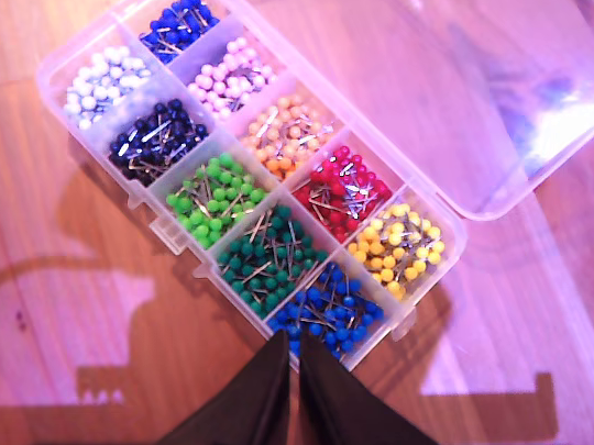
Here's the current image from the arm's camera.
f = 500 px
larger camera distance pixel column 46, row 347 or pixel column 531, row 181: pixel column 531, row 181
depth margin pixel column 393, row 42 over pixel column 127, row 289 (inches): 1.1
farther of the blue pins at column 328, row 310 and pixel column 424, row 443: blue pins at column 328, row 310
pixel column 2, row 402 distance from lens (inches): 5.5
pixel column 30, row 144 depth (inches): 6.3
